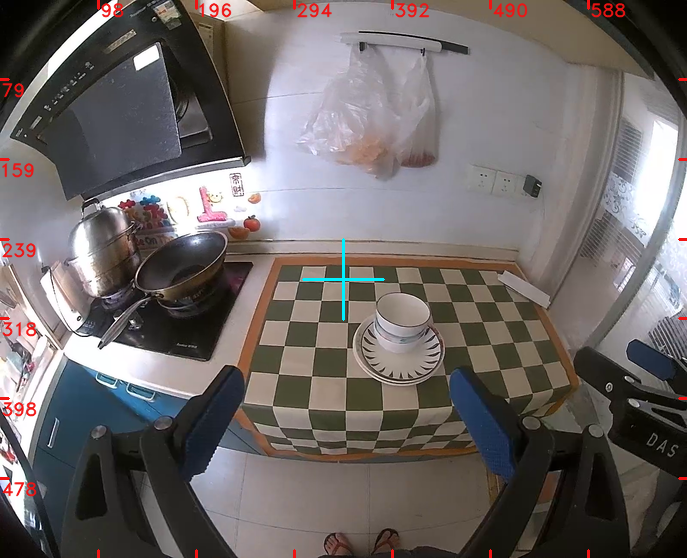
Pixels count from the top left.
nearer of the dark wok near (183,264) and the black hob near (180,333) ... The black hob
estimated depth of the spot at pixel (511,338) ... 61.2 cm
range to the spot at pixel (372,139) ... 53.3 cm
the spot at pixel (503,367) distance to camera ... 54.8 cm
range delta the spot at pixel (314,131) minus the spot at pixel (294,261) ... -33.9 cm
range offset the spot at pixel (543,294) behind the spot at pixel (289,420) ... 20.0 cm
